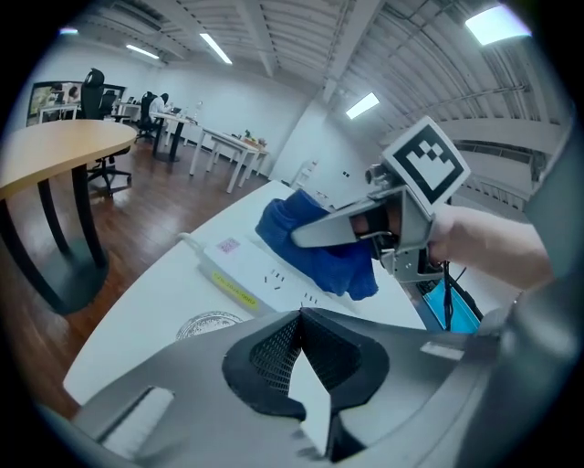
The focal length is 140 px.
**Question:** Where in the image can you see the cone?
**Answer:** not found

**Question:** What is the depth value of the silvery round disc? [metres] Number only.
**Answer:** 0.095

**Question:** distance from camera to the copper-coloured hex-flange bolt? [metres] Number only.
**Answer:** not found

**Question:** Can you see the cloth? Answer yes or no.
**Answer:** yes

**Question:** What's the distance to the point at x=316, y=167 from the camera position? [metres] Number only.
**Answer:** 3.400

